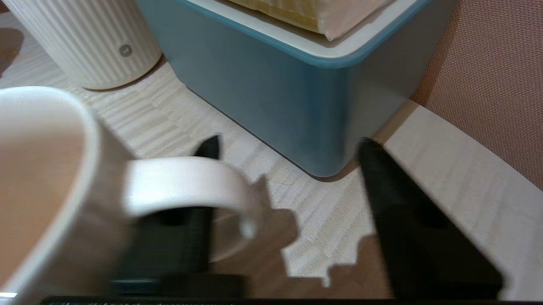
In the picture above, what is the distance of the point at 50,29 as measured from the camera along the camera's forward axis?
0.204 meters

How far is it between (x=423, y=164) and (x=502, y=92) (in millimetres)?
73

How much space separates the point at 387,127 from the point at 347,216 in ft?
0.237

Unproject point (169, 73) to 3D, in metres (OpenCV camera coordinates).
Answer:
(-0.094, -0.073, 0.249)

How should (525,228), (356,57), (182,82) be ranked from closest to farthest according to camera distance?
(356,57) → (525,228) → (182,82)

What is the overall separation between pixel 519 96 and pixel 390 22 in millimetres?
126

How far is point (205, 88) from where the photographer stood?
0.194 meters

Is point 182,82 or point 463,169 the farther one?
point 182,82

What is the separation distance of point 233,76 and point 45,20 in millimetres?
162

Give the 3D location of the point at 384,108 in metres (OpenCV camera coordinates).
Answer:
(0.064, -0.025, 0.152)

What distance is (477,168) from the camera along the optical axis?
0.155 meters

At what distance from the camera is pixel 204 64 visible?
169 millimetres

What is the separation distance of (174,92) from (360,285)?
0.199 metres

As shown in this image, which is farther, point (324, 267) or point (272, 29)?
point (324, 267)

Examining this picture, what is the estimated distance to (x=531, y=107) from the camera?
6.43 inches

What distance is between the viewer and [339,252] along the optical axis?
13.9 centimetres

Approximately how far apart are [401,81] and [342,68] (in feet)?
0.236

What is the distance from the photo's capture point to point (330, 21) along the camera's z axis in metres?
0.090

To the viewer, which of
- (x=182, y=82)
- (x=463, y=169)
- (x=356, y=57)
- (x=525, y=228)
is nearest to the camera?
(x=356, y=57)

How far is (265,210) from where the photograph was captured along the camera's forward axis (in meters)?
0.157

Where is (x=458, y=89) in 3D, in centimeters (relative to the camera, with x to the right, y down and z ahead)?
(13.0, -4.5, 18.7)

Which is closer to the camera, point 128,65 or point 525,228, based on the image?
point 525,228

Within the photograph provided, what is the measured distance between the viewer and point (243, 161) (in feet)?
0.583
